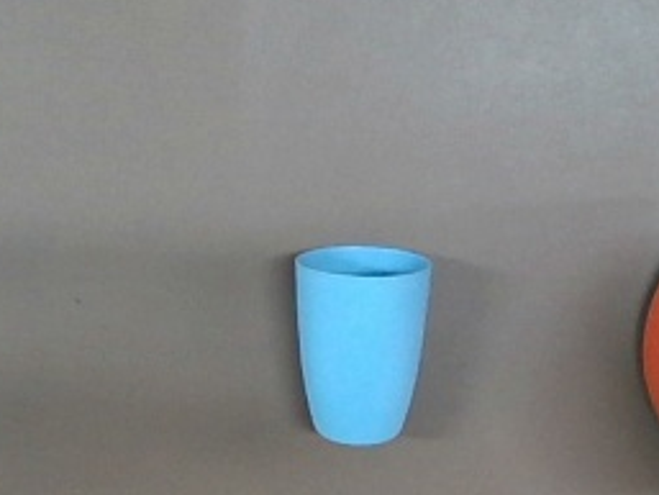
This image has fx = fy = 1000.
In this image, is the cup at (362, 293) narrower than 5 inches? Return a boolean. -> True
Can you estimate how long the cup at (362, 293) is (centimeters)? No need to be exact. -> 12
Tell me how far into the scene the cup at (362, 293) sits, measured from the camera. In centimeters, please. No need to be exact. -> 55
